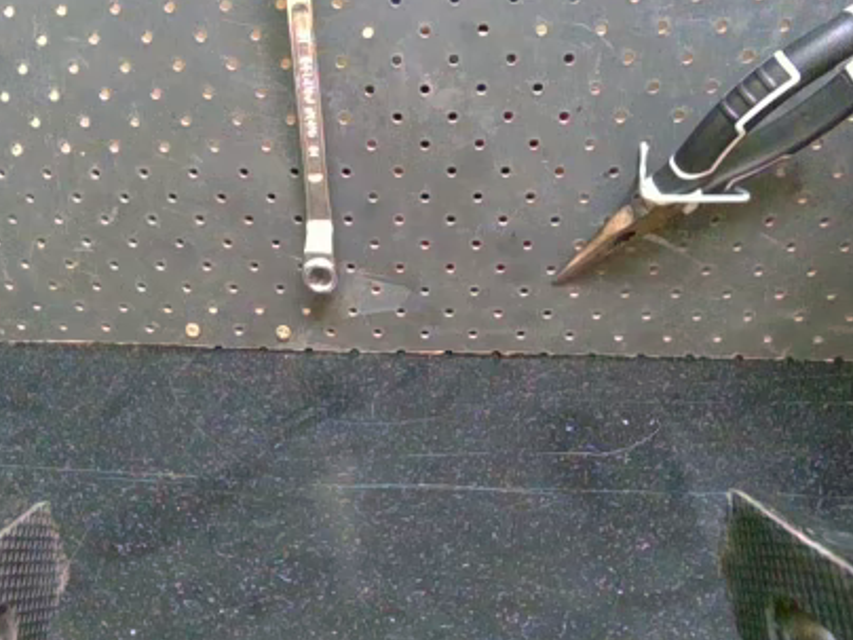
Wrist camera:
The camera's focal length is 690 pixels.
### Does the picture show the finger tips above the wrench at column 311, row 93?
no

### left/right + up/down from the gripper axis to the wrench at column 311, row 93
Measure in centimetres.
4.6 cm left / 1.1 cm up

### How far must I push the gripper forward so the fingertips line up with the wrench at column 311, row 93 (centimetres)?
25.3 cm

